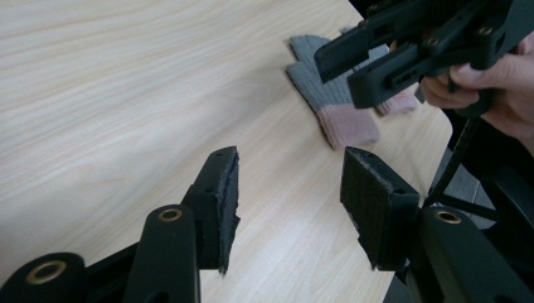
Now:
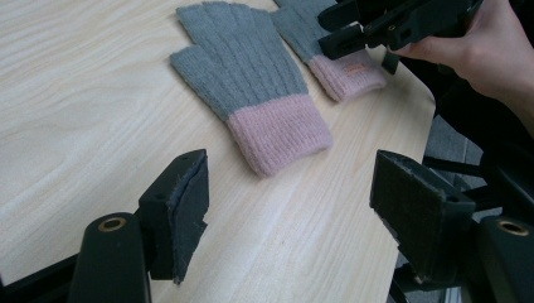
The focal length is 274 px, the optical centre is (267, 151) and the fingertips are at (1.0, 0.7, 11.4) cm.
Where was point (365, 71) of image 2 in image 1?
[405, 97]
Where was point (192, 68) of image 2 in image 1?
[298, 75]
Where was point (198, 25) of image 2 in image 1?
[302, 49]
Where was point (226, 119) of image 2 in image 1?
[317, 110]
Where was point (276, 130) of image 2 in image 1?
[348, 122]
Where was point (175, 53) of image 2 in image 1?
[290, 65]
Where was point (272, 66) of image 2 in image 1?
[345, 82]
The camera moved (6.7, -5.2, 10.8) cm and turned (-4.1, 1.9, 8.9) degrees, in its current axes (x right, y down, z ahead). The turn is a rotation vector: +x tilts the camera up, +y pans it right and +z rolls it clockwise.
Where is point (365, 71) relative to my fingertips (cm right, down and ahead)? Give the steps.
Same point in image 1: (405, 97)
Lens distortion: small
With the camera's turn undone = (405, 97) rotated by (4.1, -1.9, -8.9) degrees = (385, 57)
Disparity in x = 385 - 365 = 20 px
Pixels from centre = 385 - 267 = 118 px
Depth = (focal length * move right - pixels from centre * move ahead) / disparity = (274 * 6.7 - 118 * 10.8) / 20 = (1835.8 - 1274.4) / 20 = 561.4 / 20 = 28.1 cm
Right of the camera = (x - centre x) * depth / focal length = (365 - 267) * 28.1 / 274 = 10.1 cm
Down from the camera = (y - centre y) * depth / focal length = (71 - 151) * 28.1 / 274 = -8.2 cm
Offset = (right, down, depth) - fingertips = (10.1, -8.2, 28.1) - (1.0, 0.7, 11.4) = (9.1, -8.9, 16.7) cm
Between the fingers? no
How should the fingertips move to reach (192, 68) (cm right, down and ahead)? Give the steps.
Same point in image 1: (298, 75)
Lens distortion: small
With the camera's turn undone = (298, 75) rotated by (4.1, -1.9, -8.9) degrees = (276, 50)
Disparity in x = 276 - 192 = 84 px
Pixels from centre = 276 - 267 = 9 px
Depth = (focal length * move right - pixels from centre * move ahead) / disparity = (274 * 6.7 - 9 * 10.8) / 84 = (1835.8 - 97.2) / 84 = 1738.6 / 84 = 20.7 cm
Right of the camera = (x - centre x) * depth / focal length = (192 - 267) * 20.7 / 274 = -5.7 cm
Down from the camera = (y - centre y) * depth / focal length = (68 - 151) * 20.7 / 274 = -6.3 cm
Offset = (right, down, depth) - fingertips = (-5.7, -6.3, 20.7) - (1.0, 0.7, 11.4) = (-6.7, -7.0, 9.3) cm
Between the fingers? no
